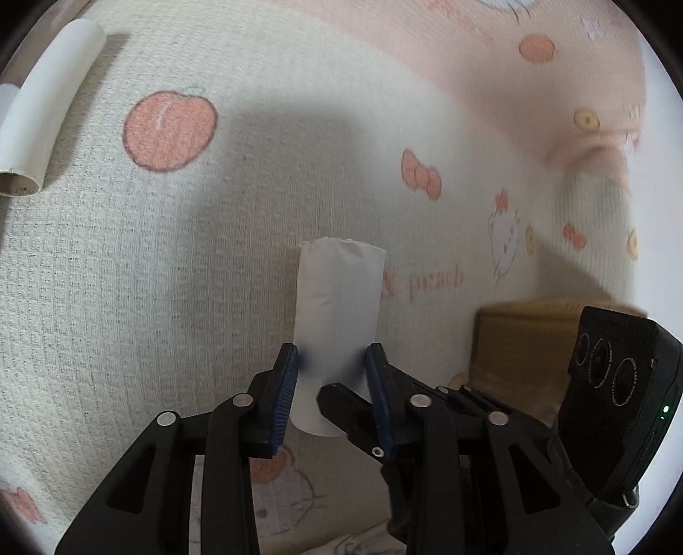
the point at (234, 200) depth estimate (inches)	5
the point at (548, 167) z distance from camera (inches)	15
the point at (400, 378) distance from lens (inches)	4
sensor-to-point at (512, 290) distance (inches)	11
